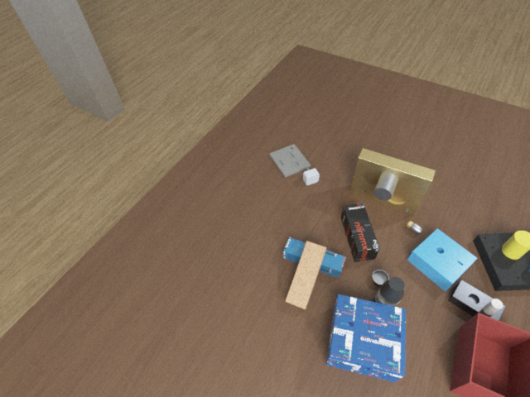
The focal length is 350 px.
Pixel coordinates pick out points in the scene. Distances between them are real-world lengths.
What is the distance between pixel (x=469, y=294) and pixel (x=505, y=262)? roughly 12.6 centimetres
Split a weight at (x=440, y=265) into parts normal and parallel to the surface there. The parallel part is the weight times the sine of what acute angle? roughly 1°
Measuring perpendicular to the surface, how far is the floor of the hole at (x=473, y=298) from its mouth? roughly 0.9 centimetres
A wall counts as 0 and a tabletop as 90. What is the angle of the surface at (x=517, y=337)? roughly 0°
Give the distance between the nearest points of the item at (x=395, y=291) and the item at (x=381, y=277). roughly 1.5 centimetres
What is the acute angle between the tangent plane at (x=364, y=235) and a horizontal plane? roughly 0°
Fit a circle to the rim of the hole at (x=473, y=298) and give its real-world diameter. roughly 2.2 centimetres
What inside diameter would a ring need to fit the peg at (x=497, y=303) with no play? roughly 2.1 centimetres
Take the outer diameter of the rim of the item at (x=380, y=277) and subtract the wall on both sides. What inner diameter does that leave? roughly 3.5 centimetres
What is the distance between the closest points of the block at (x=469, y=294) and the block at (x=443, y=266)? roughly 0.7 centimetres
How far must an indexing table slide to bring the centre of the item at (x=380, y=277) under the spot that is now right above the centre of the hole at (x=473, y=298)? roughly 19.2 centimetres
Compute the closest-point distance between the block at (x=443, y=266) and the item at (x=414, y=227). roughly 2.4 centimetres
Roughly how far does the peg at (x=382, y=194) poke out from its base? roughly 5.9 centimetres
